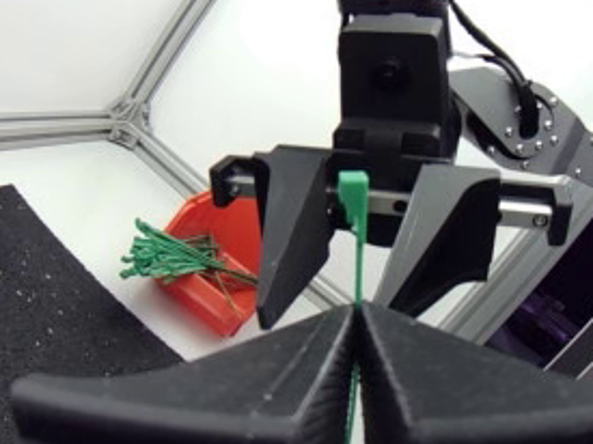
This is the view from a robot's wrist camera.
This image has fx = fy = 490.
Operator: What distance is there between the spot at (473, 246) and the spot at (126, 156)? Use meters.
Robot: 0.776 meters
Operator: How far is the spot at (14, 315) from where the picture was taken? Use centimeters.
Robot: 40.3 centimeters
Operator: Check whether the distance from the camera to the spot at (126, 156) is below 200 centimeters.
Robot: Yep
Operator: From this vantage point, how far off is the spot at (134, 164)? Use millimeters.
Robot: 846 millimeters
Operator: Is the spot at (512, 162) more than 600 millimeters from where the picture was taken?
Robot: Nope
